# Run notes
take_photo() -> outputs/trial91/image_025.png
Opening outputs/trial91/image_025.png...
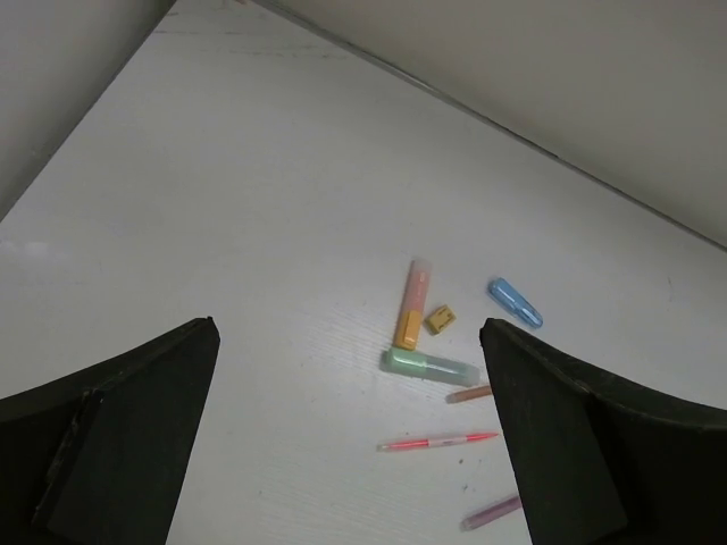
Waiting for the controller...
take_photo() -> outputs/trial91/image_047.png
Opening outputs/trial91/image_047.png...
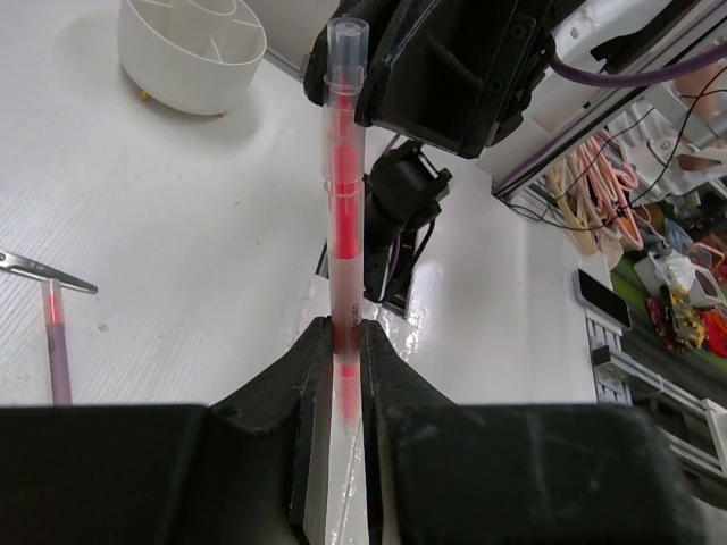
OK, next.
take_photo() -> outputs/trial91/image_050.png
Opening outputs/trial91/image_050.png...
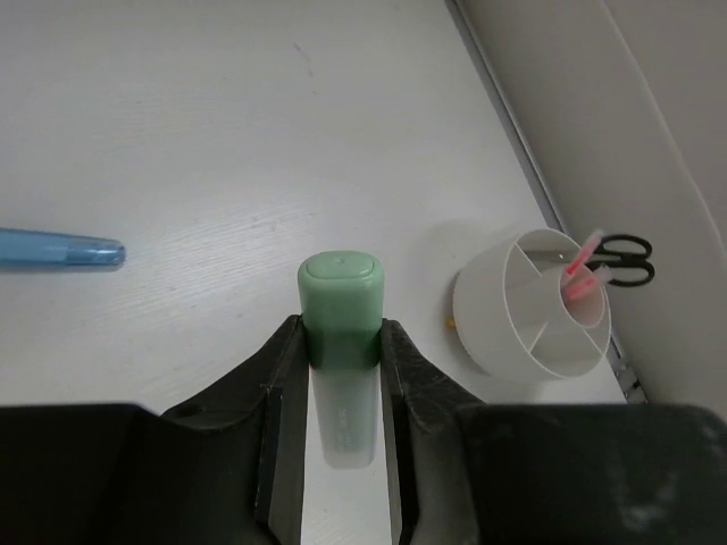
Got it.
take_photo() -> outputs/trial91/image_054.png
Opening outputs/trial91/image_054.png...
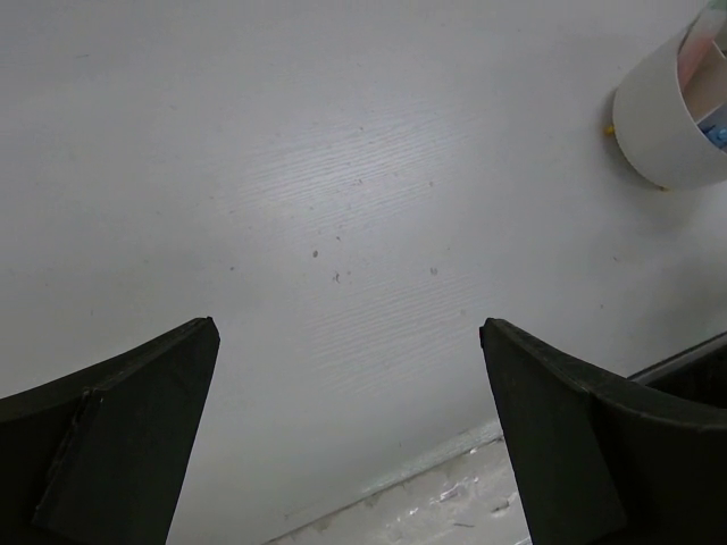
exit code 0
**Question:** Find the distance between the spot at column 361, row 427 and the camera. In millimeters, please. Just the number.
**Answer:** 372

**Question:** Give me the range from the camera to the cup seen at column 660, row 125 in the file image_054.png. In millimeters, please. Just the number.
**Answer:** 401

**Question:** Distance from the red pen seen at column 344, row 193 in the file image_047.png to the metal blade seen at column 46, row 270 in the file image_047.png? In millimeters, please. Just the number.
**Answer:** 362

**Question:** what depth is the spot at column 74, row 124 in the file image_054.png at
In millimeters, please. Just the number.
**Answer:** 355

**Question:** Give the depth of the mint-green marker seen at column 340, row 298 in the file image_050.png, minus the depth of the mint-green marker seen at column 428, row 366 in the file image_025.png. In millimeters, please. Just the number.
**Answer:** -386

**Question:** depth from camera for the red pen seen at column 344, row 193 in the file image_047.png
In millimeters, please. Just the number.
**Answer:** 111

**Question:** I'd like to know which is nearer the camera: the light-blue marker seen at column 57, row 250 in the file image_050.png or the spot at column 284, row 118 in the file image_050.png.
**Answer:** light-blue marker seen at column 57, row 250 in the file image_050.png

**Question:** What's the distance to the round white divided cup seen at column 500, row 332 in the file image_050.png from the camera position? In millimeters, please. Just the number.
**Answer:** 394

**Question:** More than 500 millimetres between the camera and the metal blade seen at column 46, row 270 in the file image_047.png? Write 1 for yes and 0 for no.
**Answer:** 0

